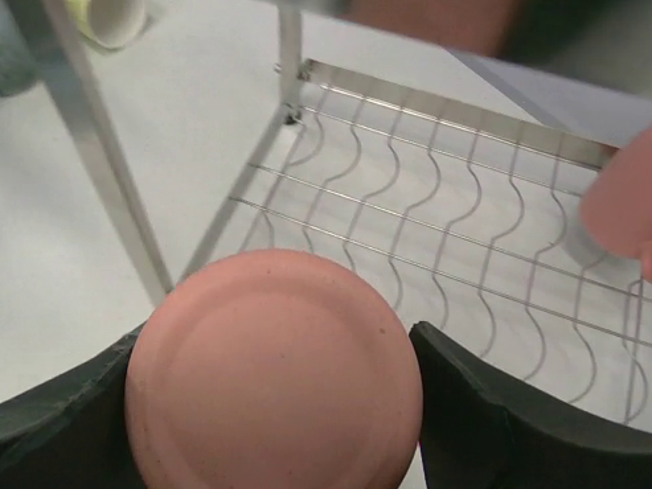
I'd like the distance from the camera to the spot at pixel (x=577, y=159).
19.5 in
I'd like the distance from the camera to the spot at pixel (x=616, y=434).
2.9 in
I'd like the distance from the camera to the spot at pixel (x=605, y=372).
17.2 in
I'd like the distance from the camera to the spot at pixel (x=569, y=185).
20.9 in
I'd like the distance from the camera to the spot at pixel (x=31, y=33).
7.1 in
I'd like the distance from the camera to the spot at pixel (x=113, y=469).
3.8 in
